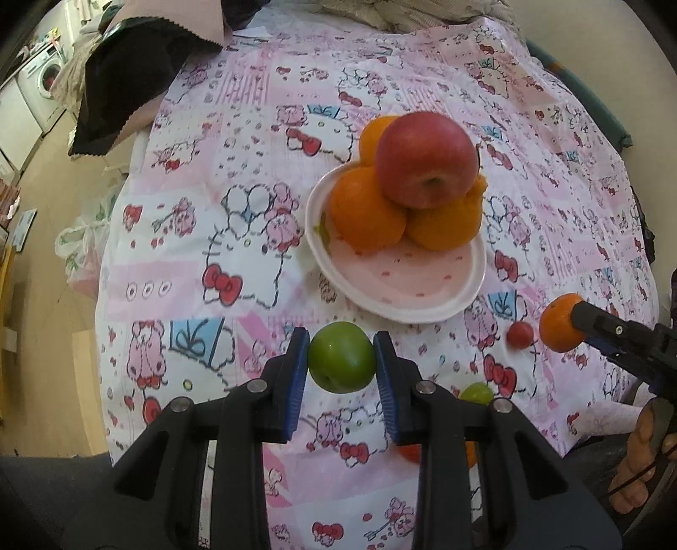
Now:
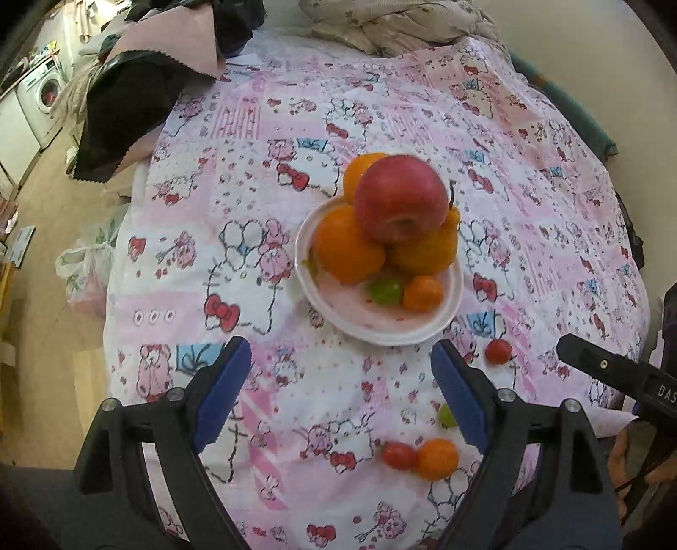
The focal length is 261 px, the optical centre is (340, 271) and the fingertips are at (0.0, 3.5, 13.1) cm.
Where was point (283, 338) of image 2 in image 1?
[291, 313]
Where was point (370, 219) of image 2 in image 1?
[394, 177]
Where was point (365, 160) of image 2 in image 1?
[384, 121]
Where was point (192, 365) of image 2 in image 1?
[187, 343]
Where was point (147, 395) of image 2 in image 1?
[137, 378]
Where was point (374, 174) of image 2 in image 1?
[398, 129]
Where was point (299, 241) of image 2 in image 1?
[310, 206]
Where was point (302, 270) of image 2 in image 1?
[313, 237]
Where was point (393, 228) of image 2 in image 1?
[417, 190]
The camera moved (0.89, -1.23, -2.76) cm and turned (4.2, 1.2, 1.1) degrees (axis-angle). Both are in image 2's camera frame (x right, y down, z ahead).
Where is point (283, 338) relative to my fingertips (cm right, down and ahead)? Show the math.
In image 1: (291, 313)
Lens distortion: small
With the camera's turn undone = (291, 313) rotated by (-4.2, -1.2, -1.1) degrees = (286, 334)
Shift in y = 334 - 338 = -4 px, too small to triangulate
Depth: about 24.2 cm
Right of the camera: about -5.4 cm
Down from the camera: about 6.5 cm
From the fingertips = (right, down, depth) - fingertips = (-5.4, 6.5, 24.2) - (0.0, 3.5, 13.1) = (-5.4, 3.0, 11.1) cm
Would closing now pinch that exact spot? no
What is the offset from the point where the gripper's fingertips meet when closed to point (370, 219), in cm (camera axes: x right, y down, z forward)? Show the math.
In image 1: (394, 177)
Lens distortion: too large to triangulate
Depth: about 20.7 cm
Right of the camera = (x - centre x) * depth / focal length = (370 - 340) * 20.7 / 261 = 2.4 cm
Down from the camera = (y - centre y) * depth / focal length = (219 - 271) * 20.7 / 261 = -4.1 cm
From the fingertips = (right, down, depth) - fingertips = (2.4, -4.1, 20.7) - (0.0, 3.5, 13.1) = (2.4, -7.6, 7.6) cm
Would closing now pinch that exact spot? no
